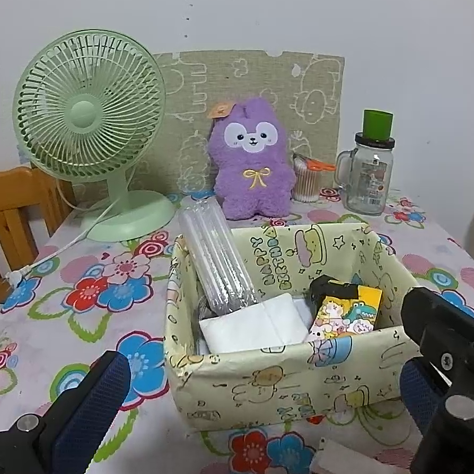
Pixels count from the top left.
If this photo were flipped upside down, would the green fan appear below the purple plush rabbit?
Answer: Yes
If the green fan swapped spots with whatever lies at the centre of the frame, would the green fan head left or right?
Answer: Right
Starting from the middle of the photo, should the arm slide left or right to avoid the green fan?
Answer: Right
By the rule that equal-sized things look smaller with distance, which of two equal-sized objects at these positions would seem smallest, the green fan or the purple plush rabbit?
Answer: The purple plush rabbit
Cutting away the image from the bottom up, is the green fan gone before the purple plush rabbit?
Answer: No
